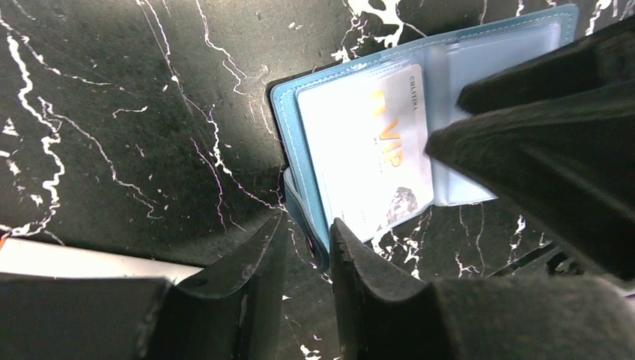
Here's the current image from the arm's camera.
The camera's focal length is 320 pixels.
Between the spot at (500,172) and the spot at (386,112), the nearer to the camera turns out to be the spot at (500,172).
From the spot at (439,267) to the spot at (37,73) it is 26.3 cm.
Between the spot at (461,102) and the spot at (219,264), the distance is 13.9 cm.
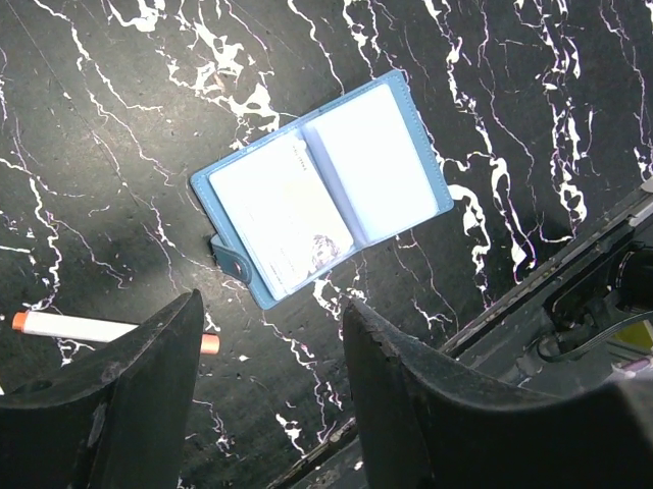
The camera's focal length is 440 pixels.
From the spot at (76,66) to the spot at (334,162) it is 16.8 cm.
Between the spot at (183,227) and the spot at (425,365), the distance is 22.1 cm.
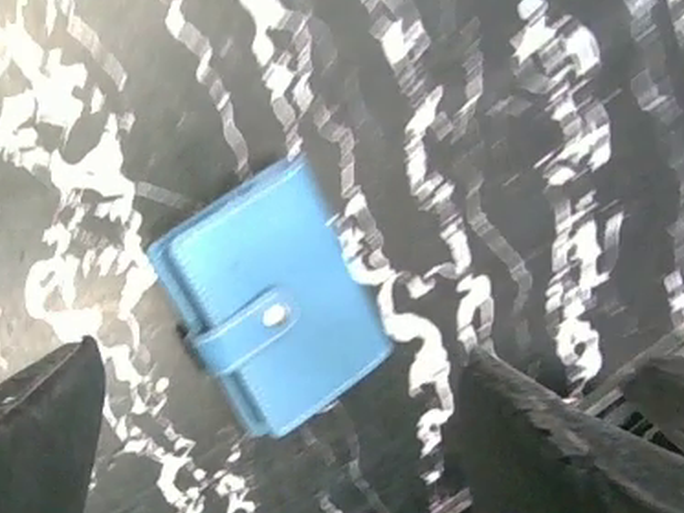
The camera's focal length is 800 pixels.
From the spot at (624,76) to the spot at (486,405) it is 39.3 cm.
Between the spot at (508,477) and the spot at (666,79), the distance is 43.5 cm.
